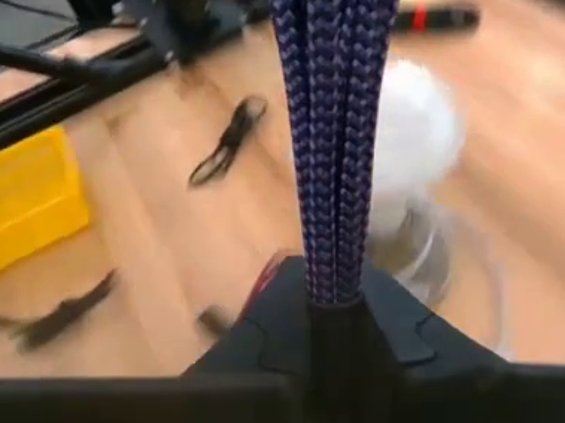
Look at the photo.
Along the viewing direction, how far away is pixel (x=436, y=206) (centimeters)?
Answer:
Estimated at 42.4 centimeters.
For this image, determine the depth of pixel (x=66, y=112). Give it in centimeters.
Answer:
The camera is 60.6 centimeters from pixel (x=66, y=112).
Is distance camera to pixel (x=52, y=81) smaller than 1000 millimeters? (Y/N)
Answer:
Y
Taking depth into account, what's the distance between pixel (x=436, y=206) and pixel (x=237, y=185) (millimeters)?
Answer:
Close to 190 millimeters.
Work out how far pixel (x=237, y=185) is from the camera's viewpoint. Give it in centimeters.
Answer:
48.3 centimeters.
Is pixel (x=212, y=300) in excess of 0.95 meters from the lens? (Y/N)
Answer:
N
